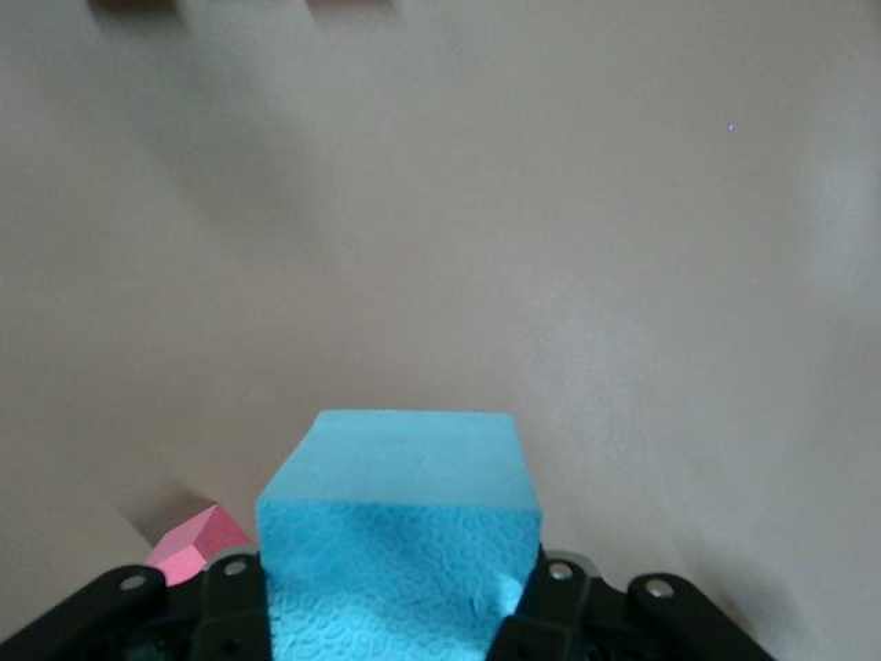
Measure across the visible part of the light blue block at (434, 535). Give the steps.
Physical span ≈ 5.6 cm
Edge pixels: (259, 535), (538, 535)
Span in the image = 538 - 259 = 279 px
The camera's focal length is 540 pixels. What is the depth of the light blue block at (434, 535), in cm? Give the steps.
Distance from the camera = focal length × physical span / span in the image = 540 × 5.6 / 279 = 10.8 cm
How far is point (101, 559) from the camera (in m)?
0.48
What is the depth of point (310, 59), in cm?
38.5
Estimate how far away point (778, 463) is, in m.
0.51
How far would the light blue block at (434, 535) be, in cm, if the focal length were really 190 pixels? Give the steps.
Distance from the camera = focal length × physical span / span in the image = 190 × 5.6 / 279 = 3.8 cm
